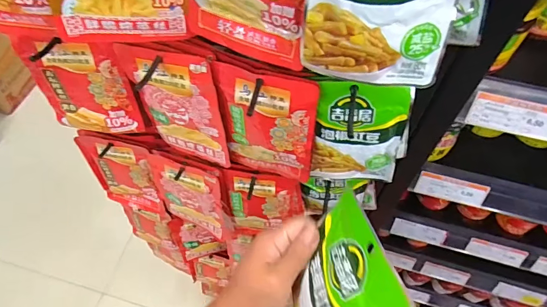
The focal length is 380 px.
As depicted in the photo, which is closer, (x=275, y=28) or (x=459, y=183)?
(x=275, y=28)

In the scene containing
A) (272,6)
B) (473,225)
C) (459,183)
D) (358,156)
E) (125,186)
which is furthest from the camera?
(473,225)

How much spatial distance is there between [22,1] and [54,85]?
0.416 feet

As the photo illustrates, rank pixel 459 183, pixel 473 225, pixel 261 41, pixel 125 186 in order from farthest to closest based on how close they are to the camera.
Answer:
pixel 473 225, pixel 125 186, pixel 459 183, pixel 261 41

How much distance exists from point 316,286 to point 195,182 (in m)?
0.259

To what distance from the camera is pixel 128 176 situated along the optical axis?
1.925 feet

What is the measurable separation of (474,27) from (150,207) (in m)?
0.533

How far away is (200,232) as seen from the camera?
2.297 feet

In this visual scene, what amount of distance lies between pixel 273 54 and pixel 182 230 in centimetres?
45.0

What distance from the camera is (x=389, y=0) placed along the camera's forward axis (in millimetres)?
264

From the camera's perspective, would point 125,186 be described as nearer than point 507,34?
No

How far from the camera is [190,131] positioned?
18.13 inches

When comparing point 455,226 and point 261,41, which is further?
point 455,226

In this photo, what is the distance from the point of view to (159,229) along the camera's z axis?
2.325 feet

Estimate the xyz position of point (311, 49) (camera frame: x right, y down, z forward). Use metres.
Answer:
(0.031, -0.085, 0.310)

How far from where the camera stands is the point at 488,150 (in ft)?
1.864

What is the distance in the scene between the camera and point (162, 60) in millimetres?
381

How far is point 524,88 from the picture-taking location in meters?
0.403

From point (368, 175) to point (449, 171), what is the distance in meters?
0.160

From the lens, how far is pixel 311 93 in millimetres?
365

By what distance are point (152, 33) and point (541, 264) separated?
0.732 metres

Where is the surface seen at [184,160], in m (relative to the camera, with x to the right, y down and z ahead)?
(-0.121, 0.010, 0.518)

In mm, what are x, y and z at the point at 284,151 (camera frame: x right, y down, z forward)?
(13, -3, 435)
